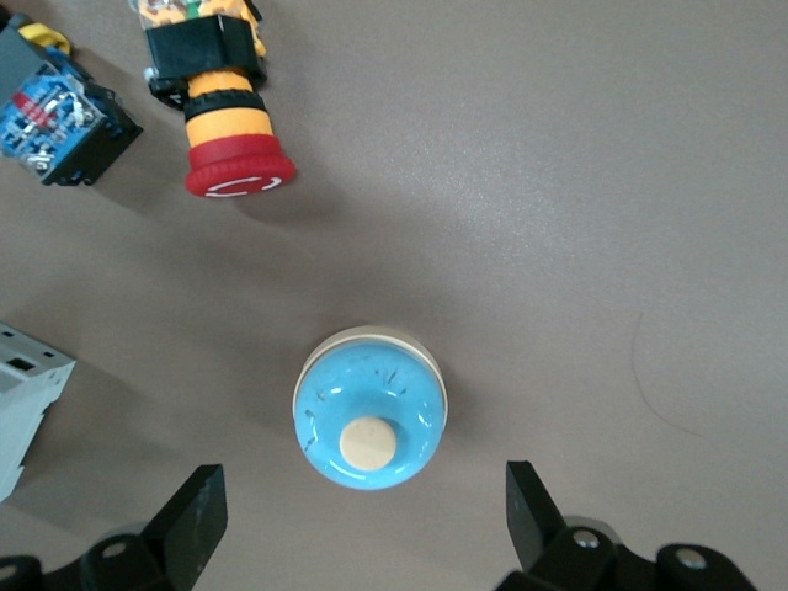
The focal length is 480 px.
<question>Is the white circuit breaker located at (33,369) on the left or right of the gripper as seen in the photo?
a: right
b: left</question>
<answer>b: left</answer>
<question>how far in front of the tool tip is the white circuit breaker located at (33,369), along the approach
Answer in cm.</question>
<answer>1.9 cm</answer>
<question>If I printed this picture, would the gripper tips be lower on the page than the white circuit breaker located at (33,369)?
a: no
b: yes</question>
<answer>b: yes</answer>
